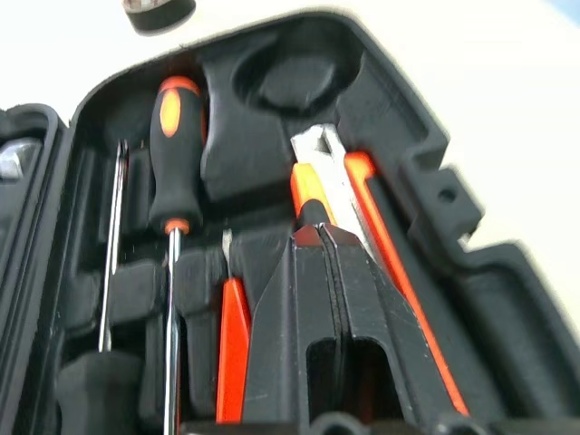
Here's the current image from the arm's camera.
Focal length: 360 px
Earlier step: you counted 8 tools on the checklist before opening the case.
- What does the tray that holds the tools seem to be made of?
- It seems to be made of molded plastic.
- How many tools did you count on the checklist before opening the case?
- 8 tools
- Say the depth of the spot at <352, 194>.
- approx. 12.0 centimetres
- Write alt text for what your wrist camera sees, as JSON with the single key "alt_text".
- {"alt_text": "A robot's dark gripper reaching over an open case of hand tools on a pale surface"}
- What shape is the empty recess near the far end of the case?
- The recess is round, like a shallow bowl.
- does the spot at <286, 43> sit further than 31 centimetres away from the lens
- nope
